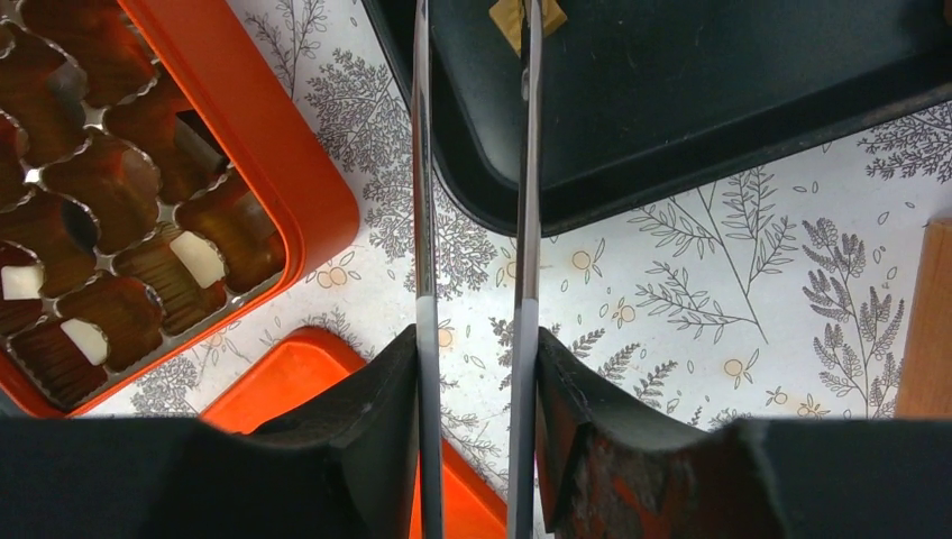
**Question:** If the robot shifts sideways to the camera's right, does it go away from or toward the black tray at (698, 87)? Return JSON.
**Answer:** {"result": "toward"}

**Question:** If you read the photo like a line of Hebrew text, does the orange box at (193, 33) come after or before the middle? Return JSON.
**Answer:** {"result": "after"}

